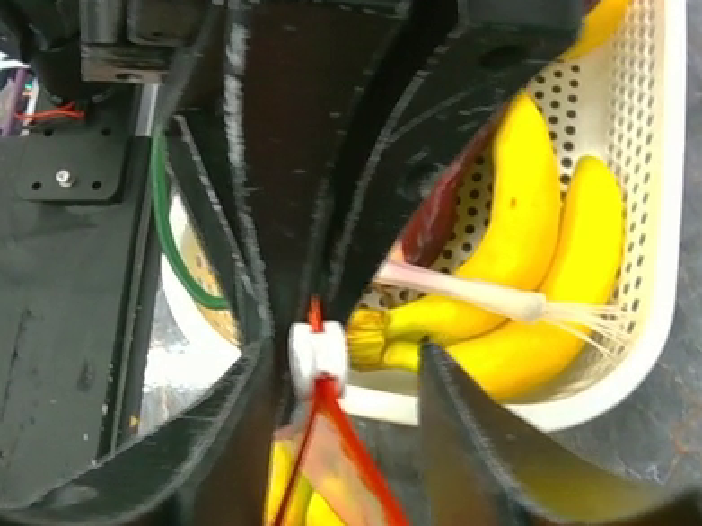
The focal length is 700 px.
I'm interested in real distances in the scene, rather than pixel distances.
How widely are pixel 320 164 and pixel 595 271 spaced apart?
0.252 m

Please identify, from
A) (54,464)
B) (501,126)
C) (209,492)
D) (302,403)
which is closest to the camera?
(209,492)

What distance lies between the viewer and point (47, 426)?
0.400 m

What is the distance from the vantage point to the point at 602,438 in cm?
37.4

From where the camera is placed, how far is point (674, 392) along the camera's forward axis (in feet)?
1.246

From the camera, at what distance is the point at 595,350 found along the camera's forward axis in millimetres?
329

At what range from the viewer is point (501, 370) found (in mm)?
333

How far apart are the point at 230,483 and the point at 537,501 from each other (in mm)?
42

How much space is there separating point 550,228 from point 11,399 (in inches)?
12.50

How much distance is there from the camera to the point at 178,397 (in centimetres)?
40.3

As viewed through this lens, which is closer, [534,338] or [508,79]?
[508,79]

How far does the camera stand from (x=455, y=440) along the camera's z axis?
100mm

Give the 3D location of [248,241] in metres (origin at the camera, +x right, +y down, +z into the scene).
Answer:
(-0.020, -0.004, 0.137)

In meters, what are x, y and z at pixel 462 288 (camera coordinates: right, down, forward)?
(0.052, 0.012, 0.327)

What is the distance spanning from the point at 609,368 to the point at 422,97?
0.233 m

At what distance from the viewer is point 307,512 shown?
25.0 centimetres

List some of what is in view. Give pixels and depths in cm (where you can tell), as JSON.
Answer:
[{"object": "zipper", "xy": [370, 465]}, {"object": "slider", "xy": [318, 354], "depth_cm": 14.2}]

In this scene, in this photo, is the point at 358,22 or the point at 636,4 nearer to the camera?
the point at 358,22
